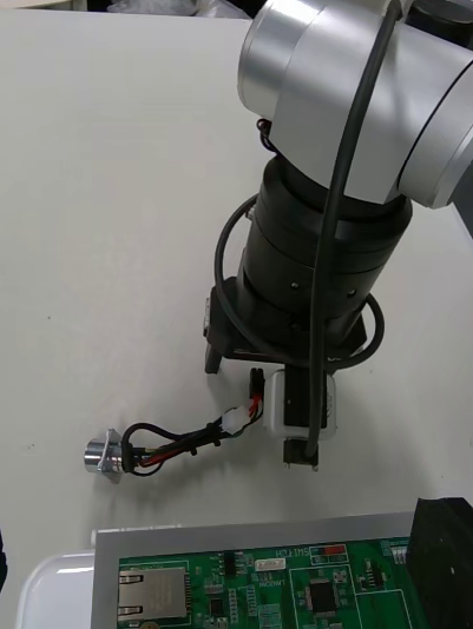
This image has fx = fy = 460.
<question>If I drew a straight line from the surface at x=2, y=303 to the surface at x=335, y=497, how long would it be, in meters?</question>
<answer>0.342 meters.</answer>
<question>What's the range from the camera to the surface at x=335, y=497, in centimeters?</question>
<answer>37.2 centimeters.</answer>
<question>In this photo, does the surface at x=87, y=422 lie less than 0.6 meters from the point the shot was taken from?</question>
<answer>Yes.</answer>
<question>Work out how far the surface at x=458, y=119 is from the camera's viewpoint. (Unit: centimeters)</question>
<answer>18.9 centimeters.</answer>
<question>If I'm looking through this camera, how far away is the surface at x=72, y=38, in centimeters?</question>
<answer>69.8 centimeters.</answer>
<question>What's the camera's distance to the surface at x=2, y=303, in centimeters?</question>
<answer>42.8 centimeters.</answer>
